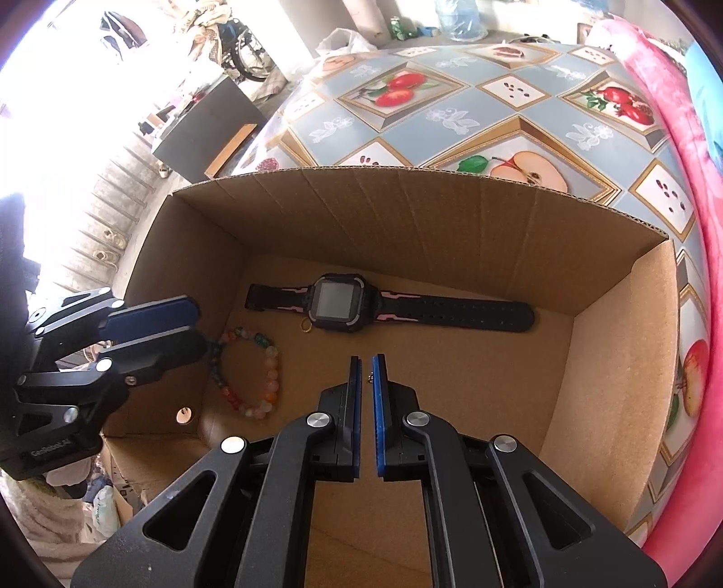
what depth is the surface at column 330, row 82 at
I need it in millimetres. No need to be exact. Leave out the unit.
324

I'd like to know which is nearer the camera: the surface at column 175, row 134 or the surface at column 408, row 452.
surface at column 408, row 452

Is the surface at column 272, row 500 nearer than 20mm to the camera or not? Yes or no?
no

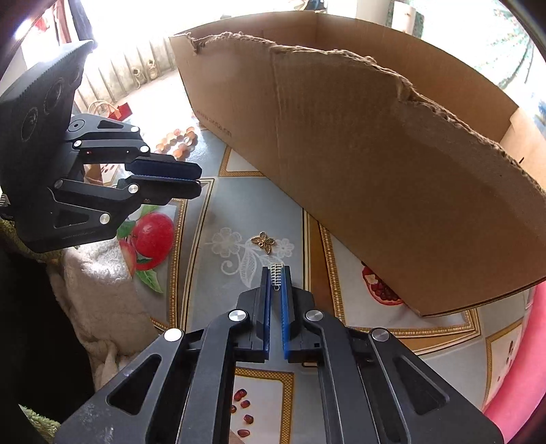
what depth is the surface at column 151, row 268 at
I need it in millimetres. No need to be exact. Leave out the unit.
137

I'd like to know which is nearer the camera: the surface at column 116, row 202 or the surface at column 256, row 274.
surface at column 116, row 202

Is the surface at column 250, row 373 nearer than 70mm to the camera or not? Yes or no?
no

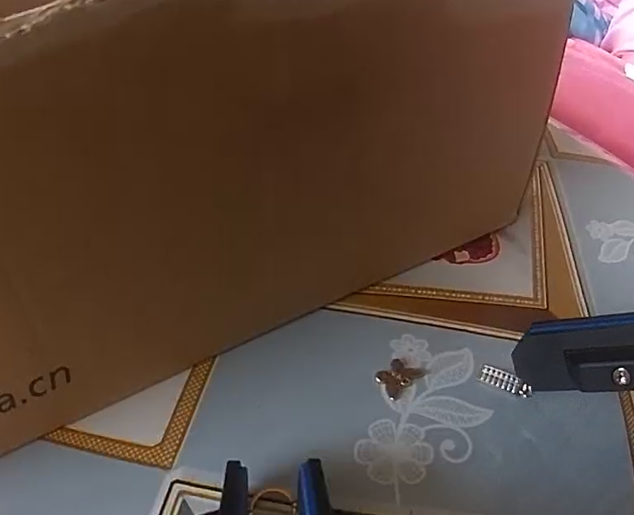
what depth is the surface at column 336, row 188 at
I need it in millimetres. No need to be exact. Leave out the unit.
138

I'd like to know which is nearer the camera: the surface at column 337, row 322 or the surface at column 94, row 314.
surface at column 94, row 314

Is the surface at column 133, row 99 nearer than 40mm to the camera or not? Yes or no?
no

